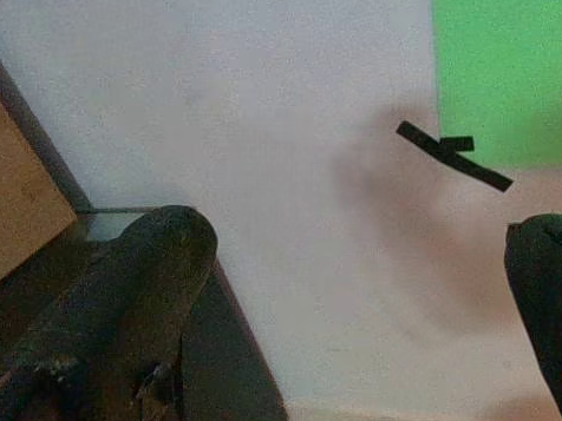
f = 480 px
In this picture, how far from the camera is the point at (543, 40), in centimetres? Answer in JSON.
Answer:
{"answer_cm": 36.4}
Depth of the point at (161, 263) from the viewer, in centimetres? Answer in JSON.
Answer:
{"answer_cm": 8.1}
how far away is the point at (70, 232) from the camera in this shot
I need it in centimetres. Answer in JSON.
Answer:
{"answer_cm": 61.6}
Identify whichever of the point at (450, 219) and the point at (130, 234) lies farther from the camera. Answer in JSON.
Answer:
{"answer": "point at (450, 219)"}
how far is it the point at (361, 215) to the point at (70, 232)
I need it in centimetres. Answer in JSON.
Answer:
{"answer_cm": 36.0}
